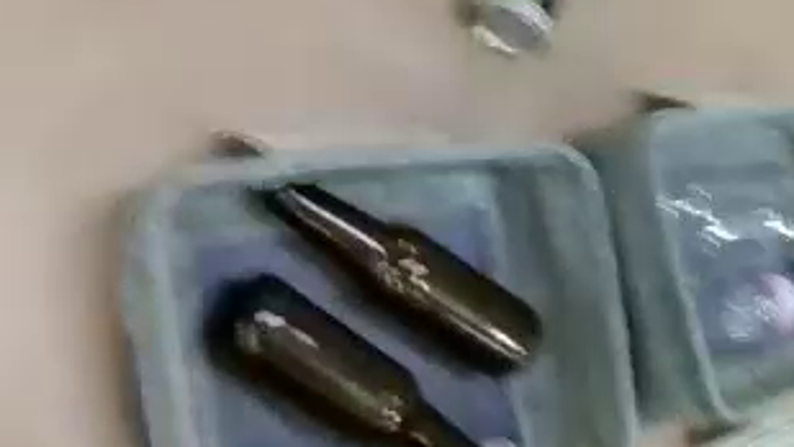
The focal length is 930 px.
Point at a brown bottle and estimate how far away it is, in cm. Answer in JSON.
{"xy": [271, 340], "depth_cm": 48.2}
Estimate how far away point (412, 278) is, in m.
0.548
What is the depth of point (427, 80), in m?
0.617
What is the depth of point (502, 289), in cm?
58.5
